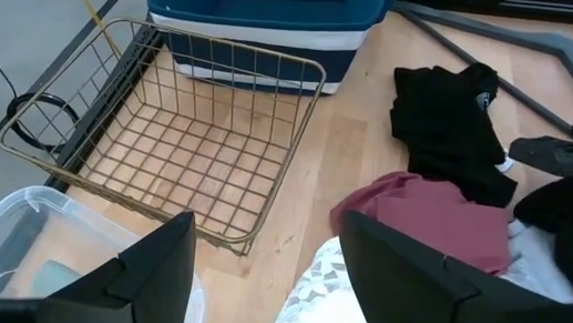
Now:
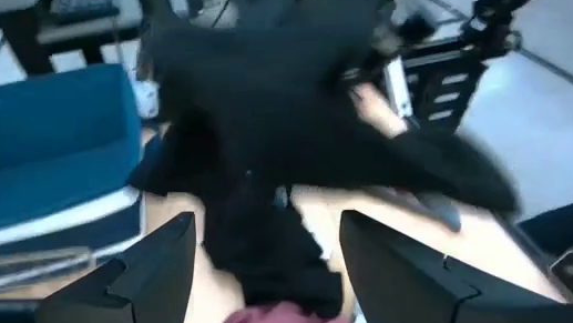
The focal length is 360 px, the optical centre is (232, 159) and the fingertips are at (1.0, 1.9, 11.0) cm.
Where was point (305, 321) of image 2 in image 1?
[463, 200]
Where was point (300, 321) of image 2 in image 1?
[459, 198]
